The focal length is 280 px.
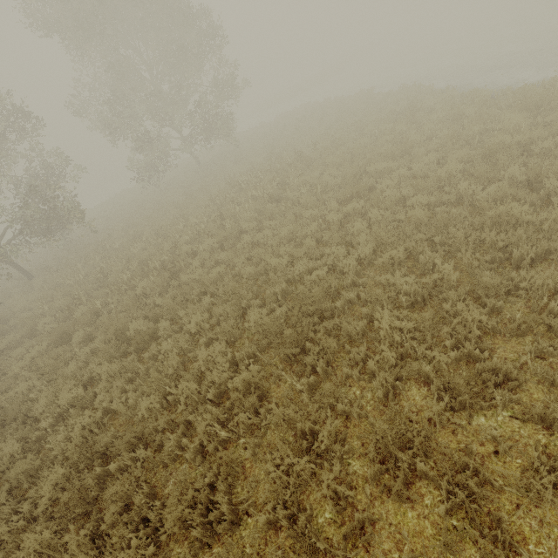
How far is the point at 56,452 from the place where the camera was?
5.53 metres

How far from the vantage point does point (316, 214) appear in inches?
350

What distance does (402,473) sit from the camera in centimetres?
314

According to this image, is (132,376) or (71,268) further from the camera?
(71,268)

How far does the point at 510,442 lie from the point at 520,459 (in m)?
0.17

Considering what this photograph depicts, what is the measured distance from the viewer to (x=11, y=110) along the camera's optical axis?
565 inches

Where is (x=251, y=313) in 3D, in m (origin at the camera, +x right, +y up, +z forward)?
(-0.57, -0.72, 5.79)

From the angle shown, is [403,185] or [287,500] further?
[403,185]

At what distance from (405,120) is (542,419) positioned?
12.4 m

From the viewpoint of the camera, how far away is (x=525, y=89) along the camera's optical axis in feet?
30.6

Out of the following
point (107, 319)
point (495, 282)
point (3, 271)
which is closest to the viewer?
point (495, 282)

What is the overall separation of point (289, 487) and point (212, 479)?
43.7 inches

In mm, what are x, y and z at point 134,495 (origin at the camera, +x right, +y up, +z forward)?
(-2047, -3073, 3957)

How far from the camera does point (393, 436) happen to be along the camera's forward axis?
338 centimetres

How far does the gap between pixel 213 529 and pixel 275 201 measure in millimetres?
10599

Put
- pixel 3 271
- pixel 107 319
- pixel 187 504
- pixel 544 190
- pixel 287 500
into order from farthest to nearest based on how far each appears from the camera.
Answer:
1. pixel 3 271
2. pixel 107 319
3. pixel 544 190
4. pixel 187 504
5. pixel 287 500

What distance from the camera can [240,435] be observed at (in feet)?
14.8

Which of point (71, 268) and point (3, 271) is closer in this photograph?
point (71, 268)

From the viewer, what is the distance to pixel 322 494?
3.53 m

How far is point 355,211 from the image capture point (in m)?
7.97

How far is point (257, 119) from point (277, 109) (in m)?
3.41

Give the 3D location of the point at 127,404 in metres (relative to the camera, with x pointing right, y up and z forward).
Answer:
(-3.09, -2.57, 5.69)
